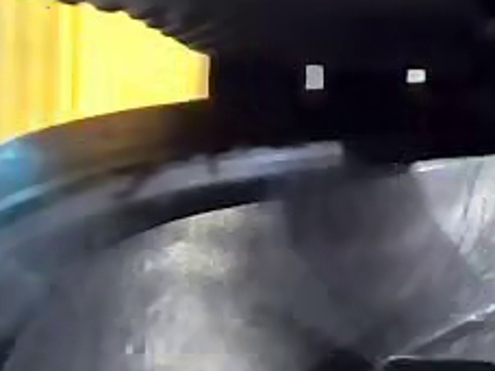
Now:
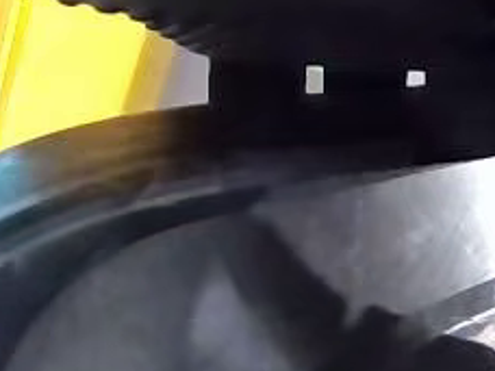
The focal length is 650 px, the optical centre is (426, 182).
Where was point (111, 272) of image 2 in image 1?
moved
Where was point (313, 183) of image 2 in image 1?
moved
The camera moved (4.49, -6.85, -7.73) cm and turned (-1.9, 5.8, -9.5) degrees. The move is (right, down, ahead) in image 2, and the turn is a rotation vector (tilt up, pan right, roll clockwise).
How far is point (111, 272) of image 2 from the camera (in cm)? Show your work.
Same point in image 1: it moved, so can't triangulate
Estimated depth ≈ 9.6 cm
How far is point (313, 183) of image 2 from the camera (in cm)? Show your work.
Same point in image 1: it moved, so can't triangulate
Estimated depth ≈ 9.8 cm
